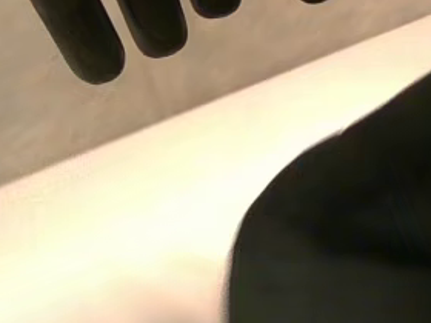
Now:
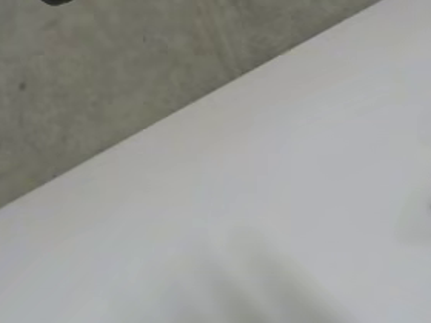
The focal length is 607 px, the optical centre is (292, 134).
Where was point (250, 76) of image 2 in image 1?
[182, 116]
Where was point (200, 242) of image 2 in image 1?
out of view
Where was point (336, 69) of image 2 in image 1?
[296, 117]
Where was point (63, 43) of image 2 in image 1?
out of view
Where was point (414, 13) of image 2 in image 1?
[382, 65]
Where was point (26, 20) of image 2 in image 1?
out of view
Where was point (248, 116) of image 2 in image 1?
[184, 161]
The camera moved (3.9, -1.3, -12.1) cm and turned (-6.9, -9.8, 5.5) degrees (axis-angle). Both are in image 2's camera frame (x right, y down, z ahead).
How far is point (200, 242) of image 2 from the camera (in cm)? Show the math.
Match in image 1: out of view, so can't triangulate
Depth ≈ 39.7 cm
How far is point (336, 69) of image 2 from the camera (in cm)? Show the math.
Match in image 1: (296, 117)
Lens distortion: small
With the camera's turn undone = (296, 117) rotated by (6.9, 9.8, -5.5) degrees = (396, 37)
Disparity in x = 396 − 336 = 60 px
Pixels from centre = 396 − 292 = 104 px
Depth = (focal length × move right − pixels from centre × move ahead) / disparity = (607 × 3.9 − 104 × (-12.1)) / 60 = (2367.3 − (-1258.4)) / 60 = 3625.7 / 60 = 60.4 cm
